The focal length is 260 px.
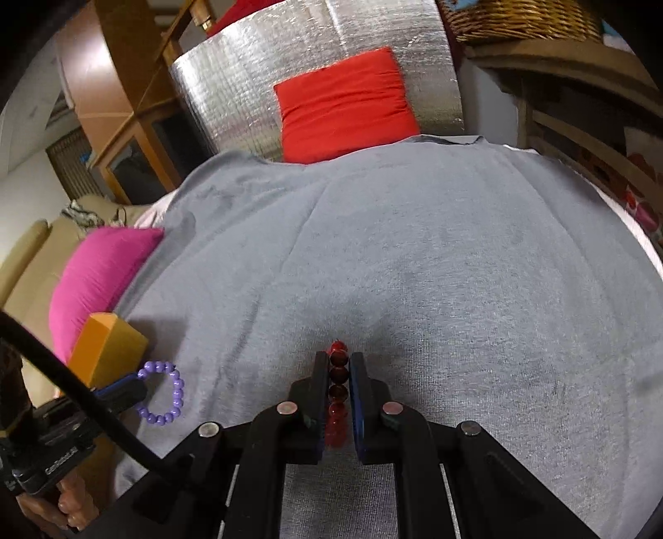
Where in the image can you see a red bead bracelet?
[338,382]

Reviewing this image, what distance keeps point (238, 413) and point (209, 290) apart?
19.1 centimetres

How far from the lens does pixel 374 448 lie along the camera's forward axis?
0.066 meters

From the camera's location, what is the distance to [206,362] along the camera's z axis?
0.738ft

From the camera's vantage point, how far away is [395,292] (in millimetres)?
209

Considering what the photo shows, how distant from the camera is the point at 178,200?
1.782 ft

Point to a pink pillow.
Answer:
(100,274)

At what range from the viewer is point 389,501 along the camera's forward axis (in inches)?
4.24

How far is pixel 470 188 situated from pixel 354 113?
46.9cm

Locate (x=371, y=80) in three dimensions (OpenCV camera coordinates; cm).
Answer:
(10.5, -60.6, 54.0)

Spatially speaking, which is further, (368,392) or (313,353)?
(313,353)

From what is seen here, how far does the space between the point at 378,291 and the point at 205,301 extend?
0.219m

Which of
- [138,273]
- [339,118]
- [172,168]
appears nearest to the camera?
[138,273]

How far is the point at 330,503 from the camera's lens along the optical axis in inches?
4.54

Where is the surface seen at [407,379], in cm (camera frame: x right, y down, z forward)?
(4.8, 5.9, 15.9)

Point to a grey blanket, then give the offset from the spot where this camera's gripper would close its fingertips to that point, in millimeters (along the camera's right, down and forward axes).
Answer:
(414,249), offset (76, -78, 108)

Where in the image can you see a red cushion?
[344, 104]

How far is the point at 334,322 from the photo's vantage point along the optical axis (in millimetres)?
208

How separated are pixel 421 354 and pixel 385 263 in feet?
0.324

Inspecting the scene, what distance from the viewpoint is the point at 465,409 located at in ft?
0.436

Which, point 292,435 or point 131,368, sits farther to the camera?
point 131,368
